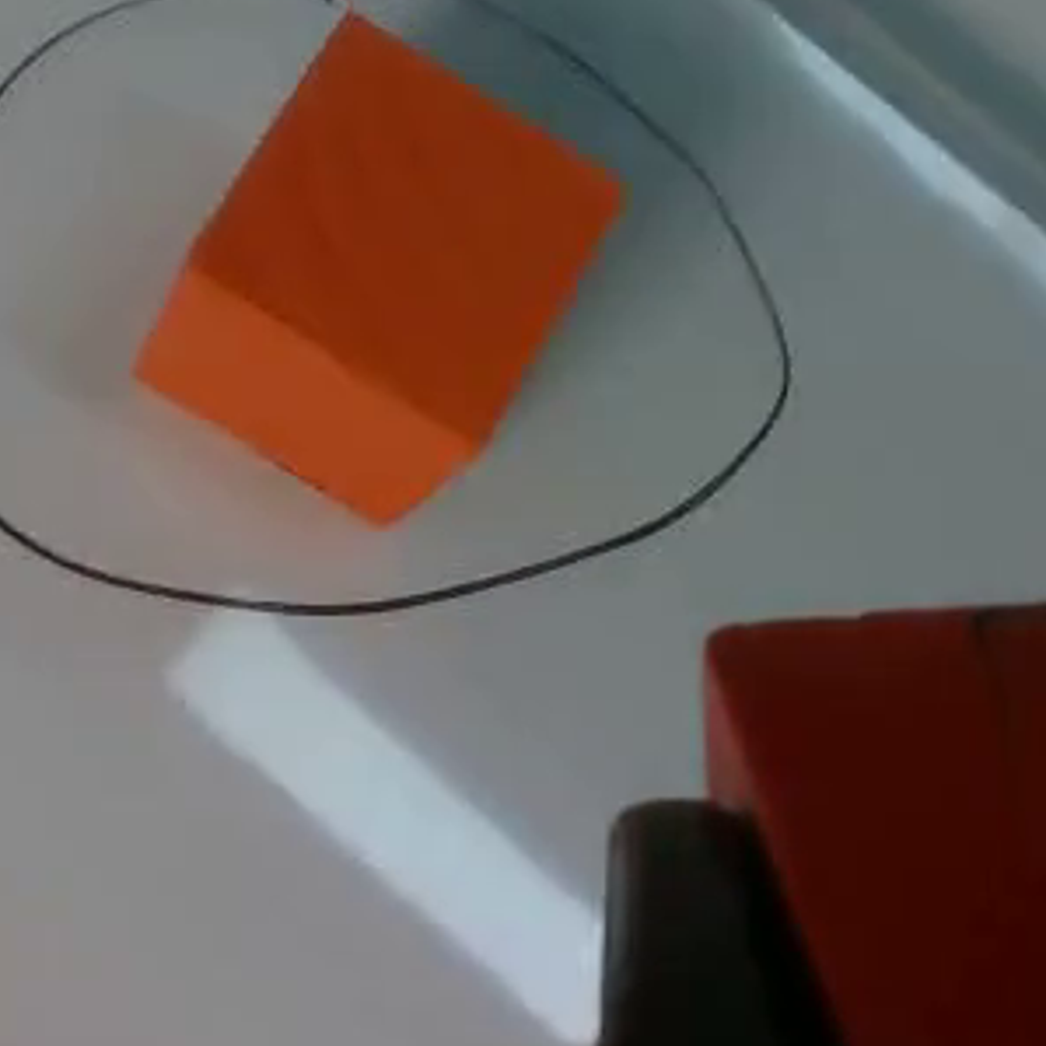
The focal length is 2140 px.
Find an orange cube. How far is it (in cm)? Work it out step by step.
Location: (404, 236)
Edges: (233, 187), (526, 365)
Size in the image = sqrt((526 - 233)^2 + (365 - 187)^2) = 343 px
Actual size: about 4.8 cm
Distance from the camera = focal length * actual size / size in the image = 2140 * 4.8 / 343 = 29.9 cm
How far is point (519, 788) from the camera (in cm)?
34.2
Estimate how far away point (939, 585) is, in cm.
37.5
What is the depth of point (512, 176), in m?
0.31
